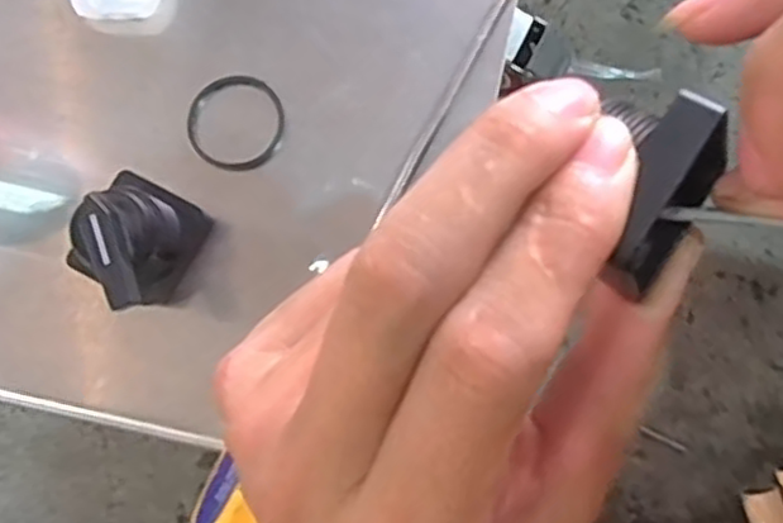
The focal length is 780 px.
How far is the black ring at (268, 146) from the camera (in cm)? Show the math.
Endpoints: (185, 123), (286, 123)
Physical size ≈ 3.6 cm
Apparent size = 286 − 185 = 101 px
Distance = focal length × physical size ÷ apparent size = 780 × 3.6 ÷ 101 = 27.8 cm
